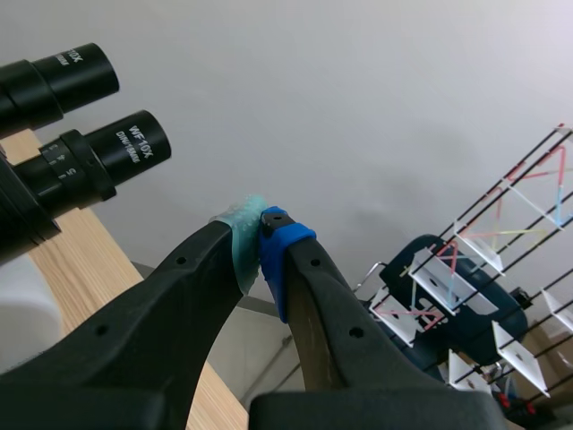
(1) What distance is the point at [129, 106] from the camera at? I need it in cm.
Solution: 96.5 centimetres
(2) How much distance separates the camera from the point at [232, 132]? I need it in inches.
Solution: 41.5 inches
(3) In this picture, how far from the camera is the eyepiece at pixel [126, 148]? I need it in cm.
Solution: 16.6 centimetres
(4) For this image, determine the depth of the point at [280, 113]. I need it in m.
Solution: 1.030 metres
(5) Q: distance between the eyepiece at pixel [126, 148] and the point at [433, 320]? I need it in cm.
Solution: 106.2 centimetres
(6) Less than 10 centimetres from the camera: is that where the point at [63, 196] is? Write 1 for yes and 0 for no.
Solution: 0
